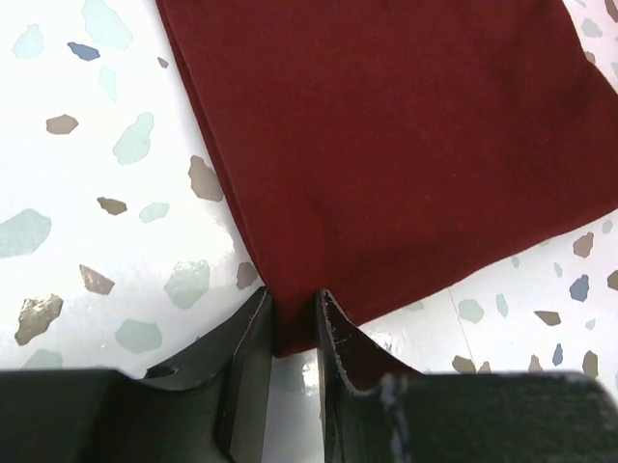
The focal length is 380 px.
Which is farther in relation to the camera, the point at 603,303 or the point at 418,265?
the point at 603,303

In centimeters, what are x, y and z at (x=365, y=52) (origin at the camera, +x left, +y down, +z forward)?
(-2.4, -8.7, 17.8)

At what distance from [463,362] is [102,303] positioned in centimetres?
15.6

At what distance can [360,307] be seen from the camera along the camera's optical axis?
6.20 inches

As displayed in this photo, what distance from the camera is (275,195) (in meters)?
0.153

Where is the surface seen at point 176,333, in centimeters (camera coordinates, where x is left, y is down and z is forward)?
(5.2, 3.7, 13.9)

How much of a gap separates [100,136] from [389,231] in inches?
4.76

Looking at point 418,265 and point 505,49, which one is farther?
point 505,49

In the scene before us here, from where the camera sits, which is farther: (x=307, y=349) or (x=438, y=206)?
(x=438, y=206)

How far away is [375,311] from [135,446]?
5.13 inches

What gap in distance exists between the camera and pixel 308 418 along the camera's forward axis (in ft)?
0.491

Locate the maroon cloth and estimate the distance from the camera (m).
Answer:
(386,146), 0.172 m

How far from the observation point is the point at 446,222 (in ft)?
0.565

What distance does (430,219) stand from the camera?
17.0 cm

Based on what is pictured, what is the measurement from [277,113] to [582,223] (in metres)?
0.172

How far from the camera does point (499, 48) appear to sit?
0.206 metres

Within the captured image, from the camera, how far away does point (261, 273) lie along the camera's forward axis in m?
0.147

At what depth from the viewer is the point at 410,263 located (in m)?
0.165
